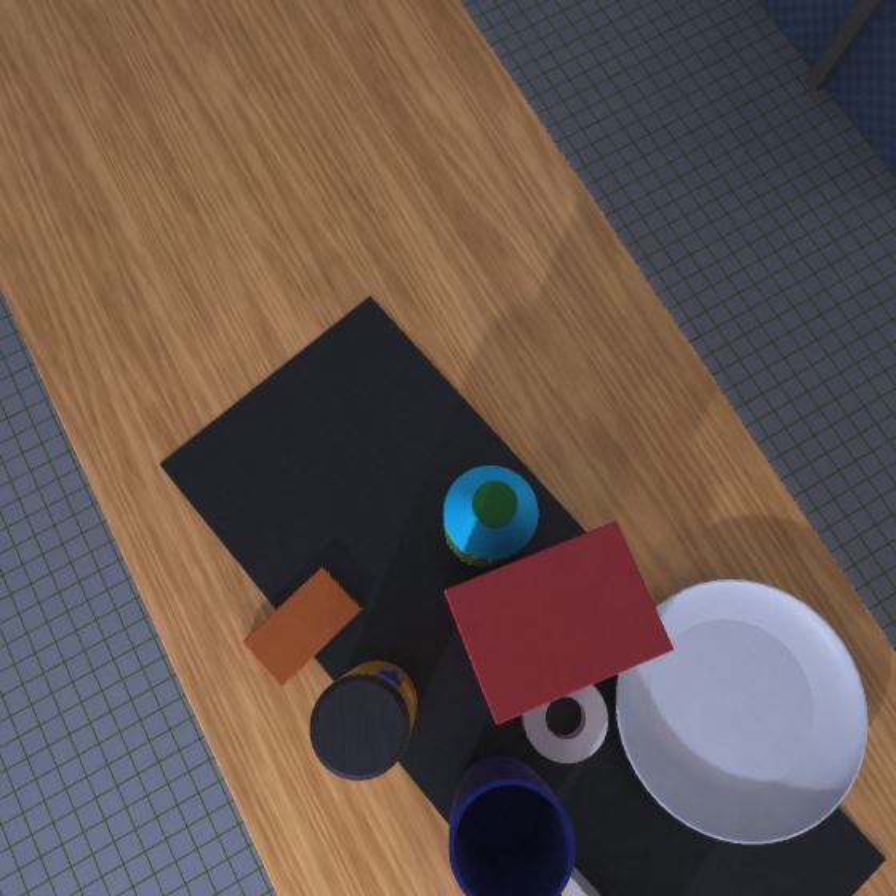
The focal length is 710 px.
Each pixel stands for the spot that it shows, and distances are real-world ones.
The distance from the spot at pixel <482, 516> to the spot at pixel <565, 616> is 10.1 centimetres.
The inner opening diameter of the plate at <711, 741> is 19.3 centimetres.
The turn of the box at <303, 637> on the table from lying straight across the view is 44°.
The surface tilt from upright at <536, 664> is 90°.
